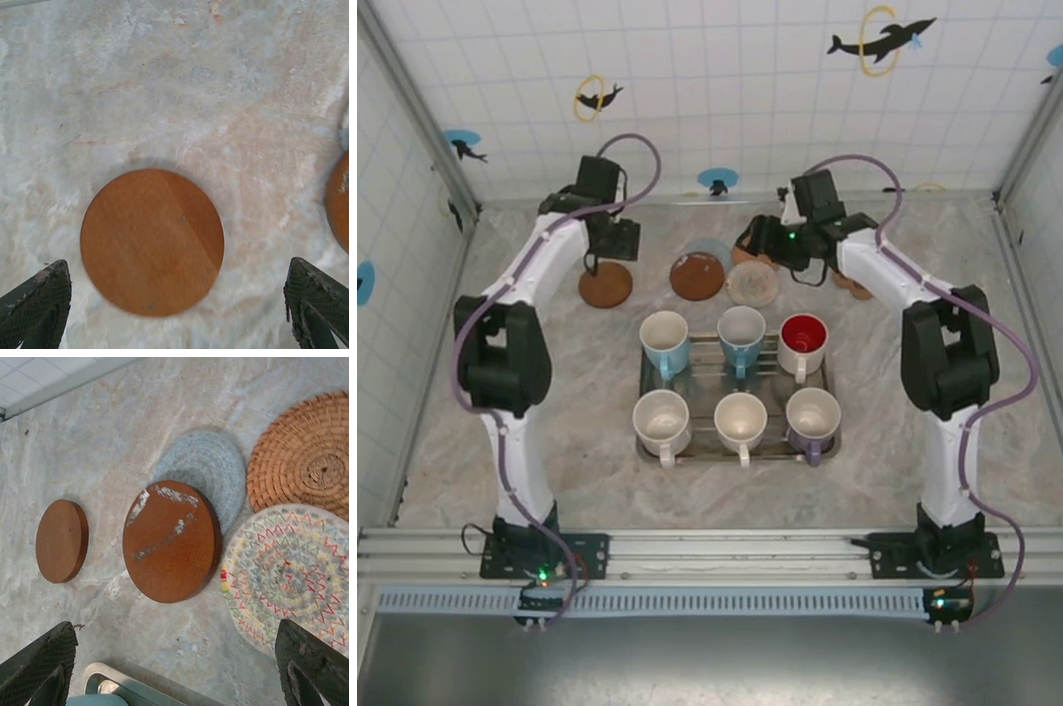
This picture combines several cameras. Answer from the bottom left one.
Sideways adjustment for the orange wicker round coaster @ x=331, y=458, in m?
Around 0.104 m to the right.
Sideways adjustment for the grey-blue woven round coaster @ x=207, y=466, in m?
Around 0.028 m to the right.
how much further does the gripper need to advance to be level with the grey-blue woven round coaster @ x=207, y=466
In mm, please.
About 176 mm along the axis.
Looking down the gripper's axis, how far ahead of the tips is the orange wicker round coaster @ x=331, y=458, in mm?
Still 121 mm.
